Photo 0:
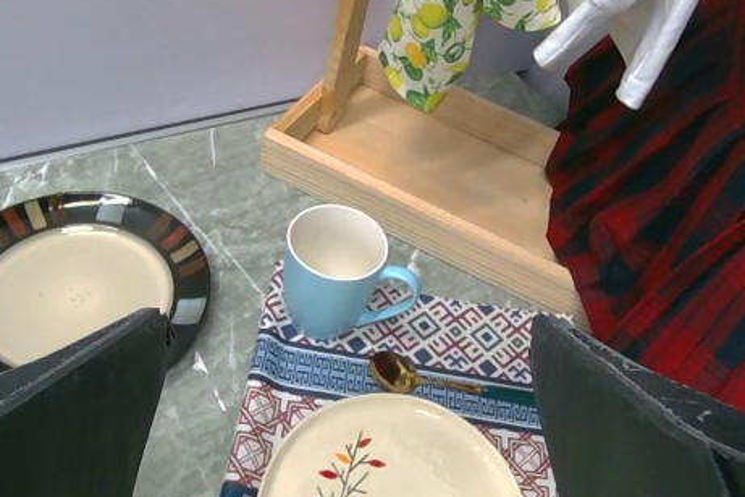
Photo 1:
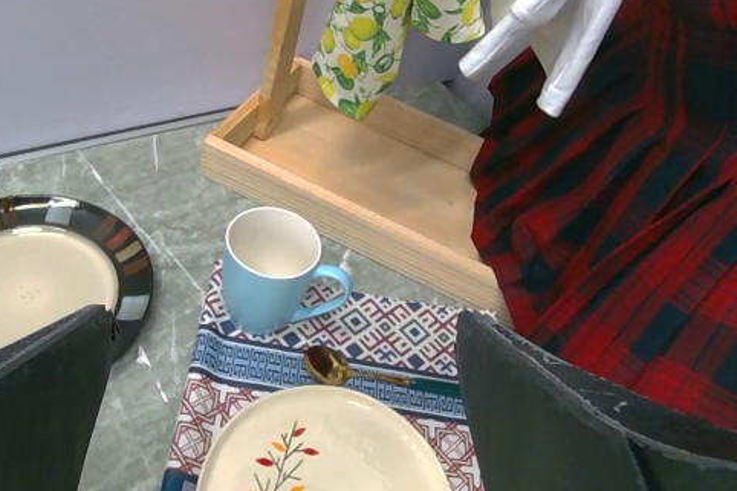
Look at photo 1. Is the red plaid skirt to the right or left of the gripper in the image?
Right.
